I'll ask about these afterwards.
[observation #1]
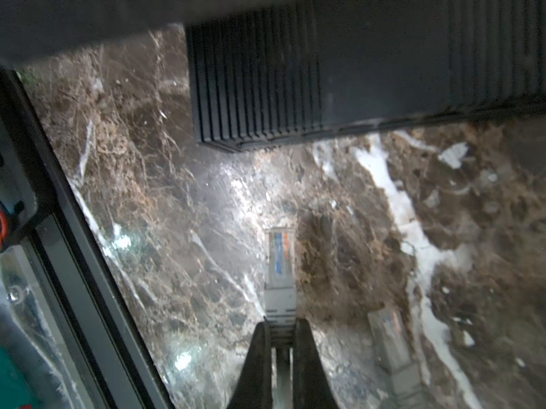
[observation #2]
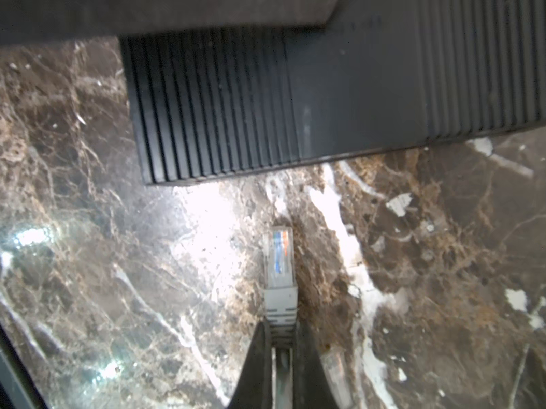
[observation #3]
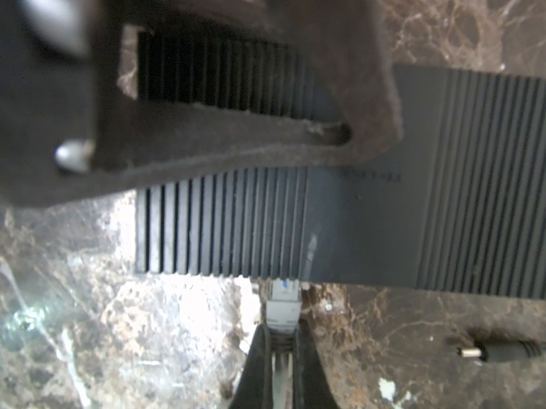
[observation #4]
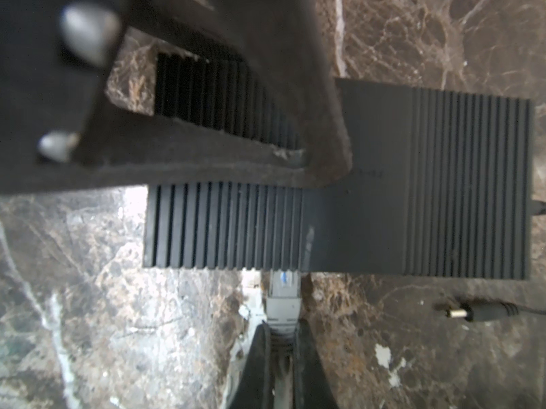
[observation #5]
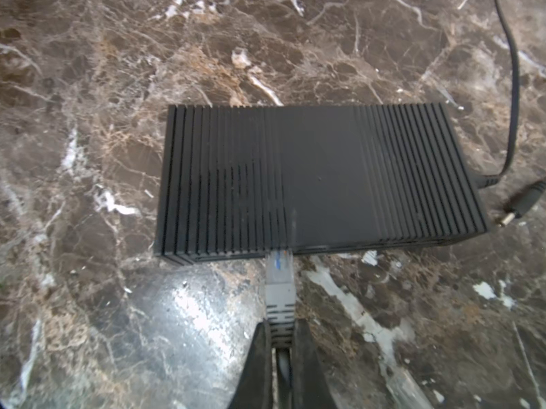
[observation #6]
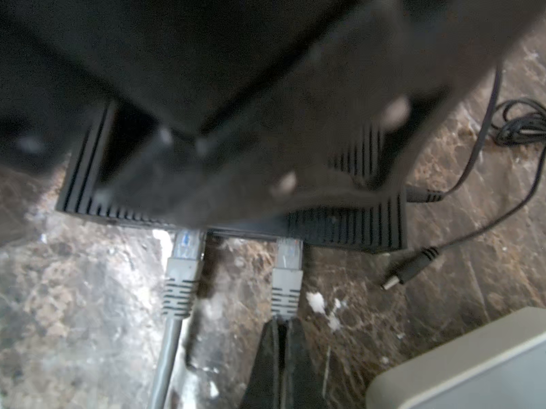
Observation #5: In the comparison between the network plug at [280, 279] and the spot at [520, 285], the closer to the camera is the network plug at [280, 279].
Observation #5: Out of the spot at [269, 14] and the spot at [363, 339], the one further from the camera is the spot at [269, 14].
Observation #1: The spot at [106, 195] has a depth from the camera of 0.15 metres.
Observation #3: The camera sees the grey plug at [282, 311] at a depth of 0.09 metres.
